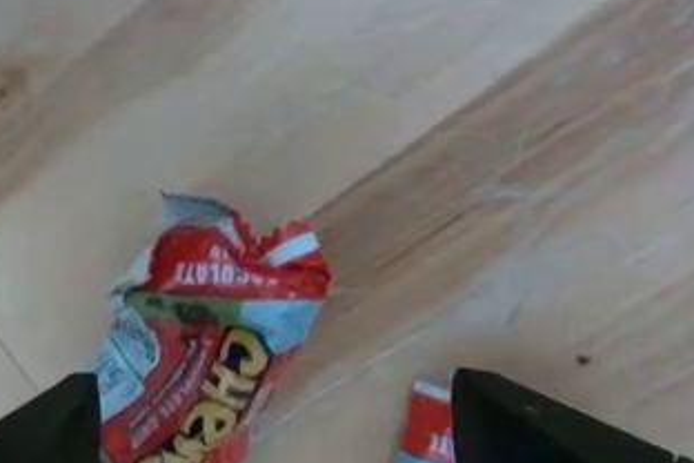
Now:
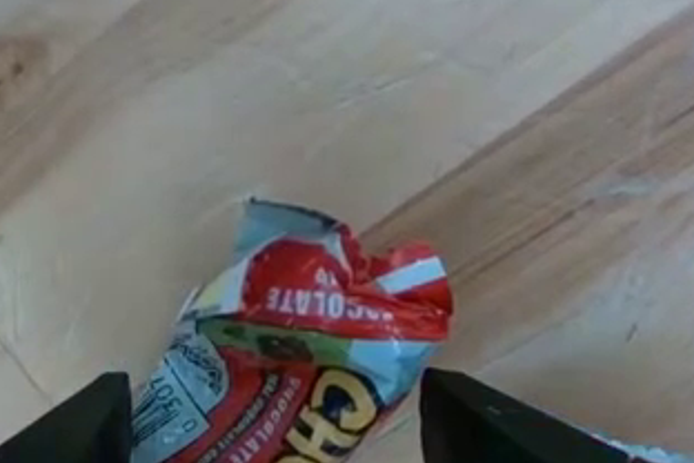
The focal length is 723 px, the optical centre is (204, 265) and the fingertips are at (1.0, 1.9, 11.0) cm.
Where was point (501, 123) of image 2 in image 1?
[403, 139]
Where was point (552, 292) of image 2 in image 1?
[449, 280]
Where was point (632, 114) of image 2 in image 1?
[508, 132]
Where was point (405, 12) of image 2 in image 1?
[324, 47]
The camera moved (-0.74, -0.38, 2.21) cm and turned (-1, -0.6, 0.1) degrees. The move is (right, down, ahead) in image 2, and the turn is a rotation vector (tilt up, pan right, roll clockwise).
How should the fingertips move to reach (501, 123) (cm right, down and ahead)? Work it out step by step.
In image 1: (403, 139)
Lens distortion: small
Without the rotation = (403, 139) rotated by (1, 0.6, -0.1) degrees = (412, 125)
Disparity in x = 412 − 501 = -89 px
Pixels from centre = 412 − 204 = 208 px
Depth = (focal length × move right − pixels from centre × move ahead) ÷ disparity = (723 × (-0.74) − 208 × 2.21) ÷ (-89) = (-535.02 − 459.68) ÷ (-89) = -994.7 ÷ (-89) = 11.2 cm
Right of the camera = (x − centre x) × depth ÷ focal length = (501 − 204) × 11.2 ÷ 723 = 4.6 cm
Down from the camera = (y − centre y) × depth ÷ focal length = (123 − 265) × 11.2 ÷ 723 = -2.2 cm
From the fingertips = (right, down, depth) − fingertips = (4.6, -2.2, 11.2) − (1.0, 1.9, 11.0) = (3.6, -4.1, 0.2) cm
Would the fingertips close on that exact spot? no
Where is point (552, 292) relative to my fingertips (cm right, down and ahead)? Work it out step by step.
In image 1: (449, 280)
Lens distortion: small
Without the rotation = (449, 280) rotated by (1, 0.6, -0.1) degrees = (457, 267)
Disparity in x = 457 − 552 = -95 px
Pixels from centre = 457 − 204 = 253 px
Depth = (focal length × move right − pixels from centre × move ahead) ÷ disparity = (723 × (-0.74) − 253 × 2.21) ÷ (-95) = (-535.02 − 559.13) ÷ (-95) = -1094.15 ÷ (-95) = 11.5 cm
Right of the camera = (x − centre x) × depth ÷ focal length = (552 − 204) × 11.5 ÷ 723 = 5.5 cm
Down from the camera = (y − centre y) × depth ÷ focal length = (292 − 265) × 11.5 ÷ 723 = 0.4 cm
From the fingertips = (right, down, depth) − fingertips = (5.5, 0.4, 11.5) − (1.0, 1.9, 11.0) = (4.5, -1.5, 0.5) cm
Would the fingertips close on that exact spot? maybe
